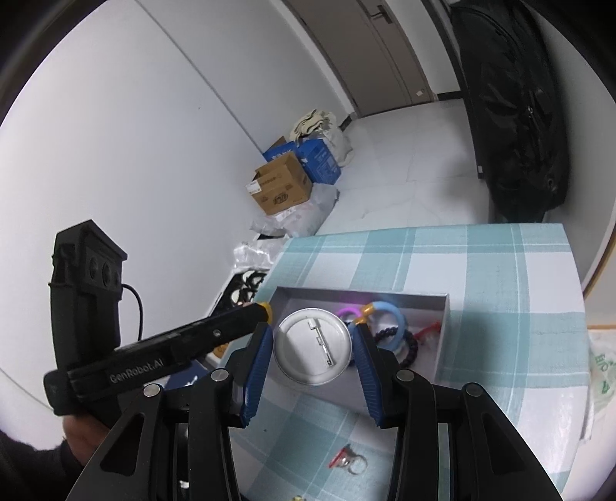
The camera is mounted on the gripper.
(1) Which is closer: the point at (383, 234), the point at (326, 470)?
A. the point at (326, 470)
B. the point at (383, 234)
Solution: A
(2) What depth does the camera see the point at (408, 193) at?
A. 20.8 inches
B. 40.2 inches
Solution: B
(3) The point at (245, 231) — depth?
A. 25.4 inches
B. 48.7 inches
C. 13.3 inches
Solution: B
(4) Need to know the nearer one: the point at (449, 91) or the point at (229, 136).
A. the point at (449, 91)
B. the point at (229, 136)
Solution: B
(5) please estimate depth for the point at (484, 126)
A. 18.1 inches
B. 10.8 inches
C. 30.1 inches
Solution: B
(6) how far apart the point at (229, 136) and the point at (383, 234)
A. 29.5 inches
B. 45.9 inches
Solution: B
